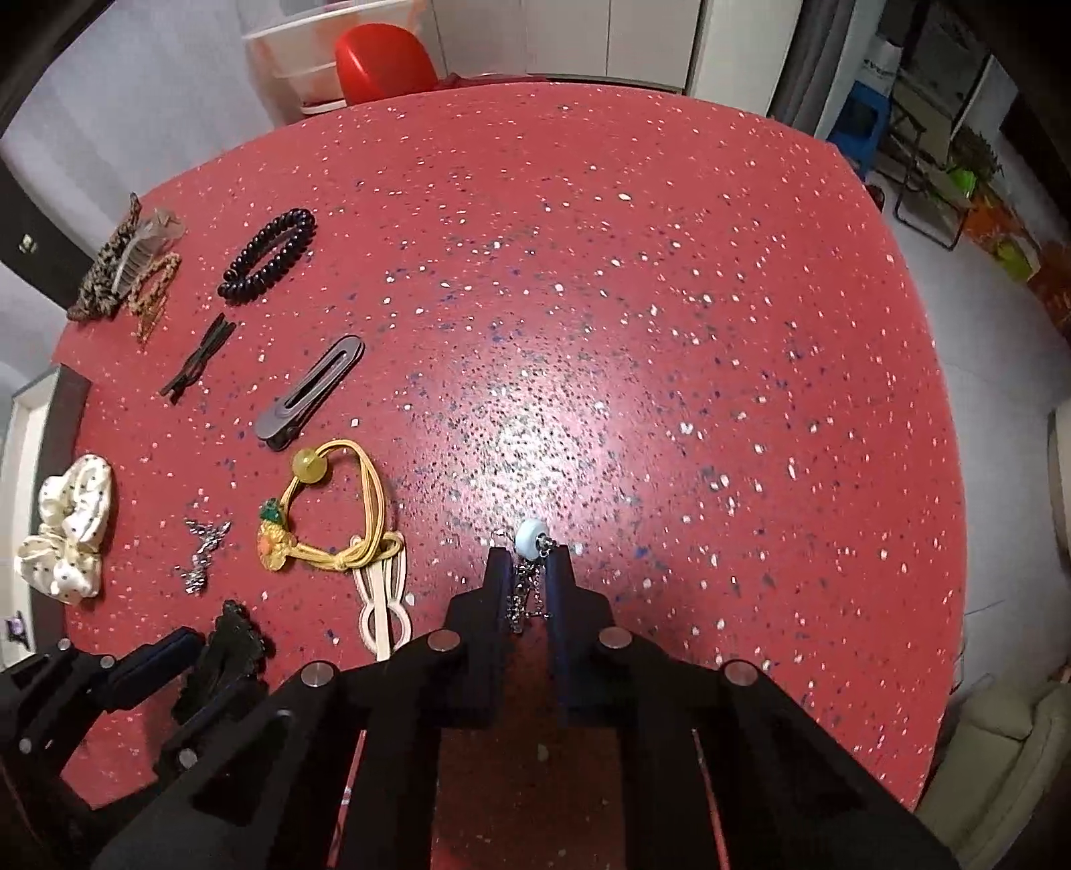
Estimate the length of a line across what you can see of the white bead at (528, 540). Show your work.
True size ≈ 1.3 cm
Edge pixels: (522, 556), (538, 520)
Size in pixels = √((538 − 522)² + (556 − 520)²) = 39 px
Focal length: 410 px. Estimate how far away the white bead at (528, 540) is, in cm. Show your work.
Depth = focal length × true size ÷ size in pixels = 410 × 1.3 ÷ 39 = 13.7 cm
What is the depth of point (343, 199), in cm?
18.9
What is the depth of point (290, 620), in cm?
13.0
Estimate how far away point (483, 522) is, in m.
0.136
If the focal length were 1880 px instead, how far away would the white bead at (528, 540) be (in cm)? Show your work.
Depth = focal length × true size ÷ size in pixels = 1880 × 1.3 ÷ 39 = 62.7 cm
